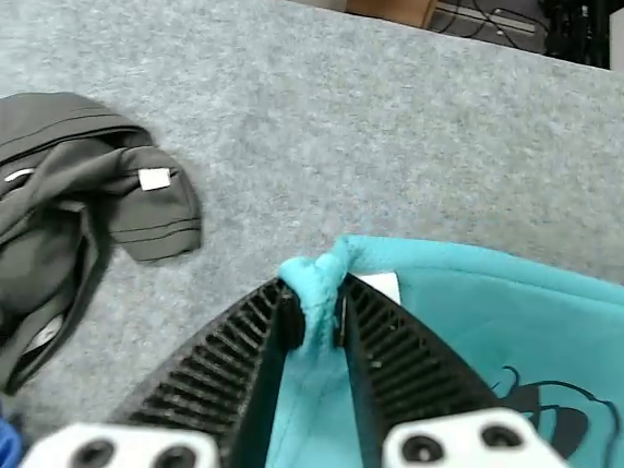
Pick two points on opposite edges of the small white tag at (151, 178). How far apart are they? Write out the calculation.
Actual size ≈ 1.6 cm
Endpoints: (140, 180), (169, 177)
Size in pixels = √((169 − 140)² + (180 − 177)²) = 29 px
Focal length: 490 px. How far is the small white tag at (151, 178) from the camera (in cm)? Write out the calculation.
Distance from the camera = focal length × actual size ÷ size in pixels = 490 × 1.6 ÷ 29 = 27.0 cm
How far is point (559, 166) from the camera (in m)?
0.327
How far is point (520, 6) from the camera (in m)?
1.168
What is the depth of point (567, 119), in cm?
34.0
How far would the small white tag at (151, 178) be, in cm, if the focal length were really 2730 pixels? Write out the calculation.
Distance from the camera = focal length × actual size ÷ size in pixels = 2730 × 1.6 ÷ 29 = 150.6 cm
